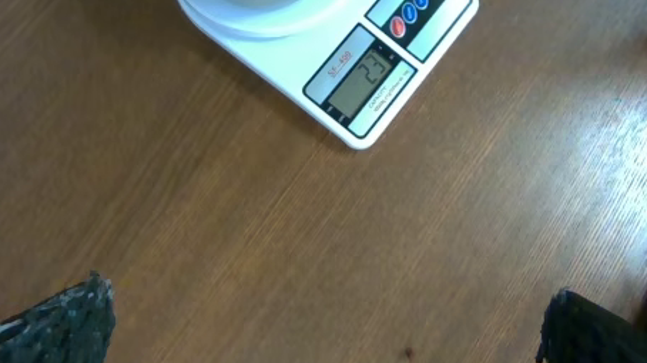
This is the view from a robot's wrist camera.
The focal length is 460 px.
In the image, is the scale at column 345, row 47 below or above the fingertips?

above

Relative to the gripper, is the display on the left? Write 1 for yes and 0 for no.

0

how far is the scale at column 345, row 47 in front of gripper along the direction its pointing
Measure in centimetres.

about 26.0 cm

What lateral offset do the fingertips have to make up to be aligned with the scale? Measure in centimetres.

0.7 cm right

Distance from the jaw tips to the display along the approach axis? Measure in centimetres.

about 25.4 cm

